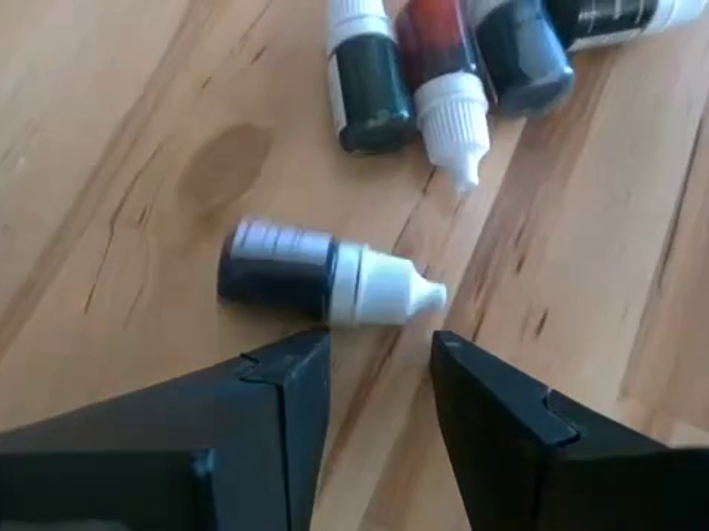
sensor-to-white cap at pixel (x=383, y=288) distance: 101 mm
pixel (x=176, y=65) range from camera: 125 mm
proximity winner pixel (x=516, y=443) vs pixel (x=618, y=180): pixel (x=516, y=443)
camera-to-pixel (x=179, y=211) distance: 115 mm
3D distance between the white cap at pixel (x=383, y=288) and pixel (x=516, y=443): 43 mm
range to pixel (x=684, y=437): 111 mm
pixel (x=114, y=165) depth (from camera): 116 mm
